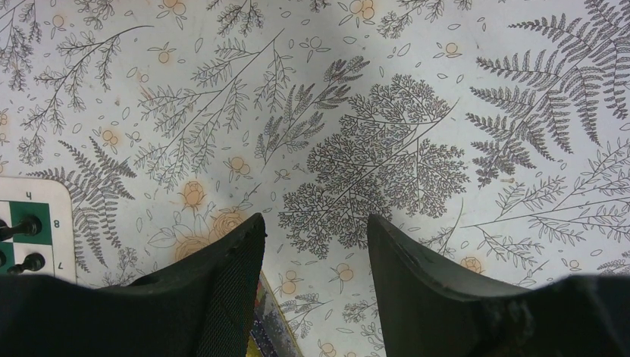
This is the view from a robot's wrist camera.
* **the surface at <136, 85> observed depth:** 256 millimetres.
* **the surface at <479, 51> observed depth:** 224 millimetres.
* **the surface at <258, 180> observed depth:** 255 millimetres.
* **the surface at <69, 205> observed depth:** 276 millimetres.
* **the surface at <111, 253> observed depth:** 278 millimetres.
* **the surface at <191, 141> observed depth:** 257 millimetres.
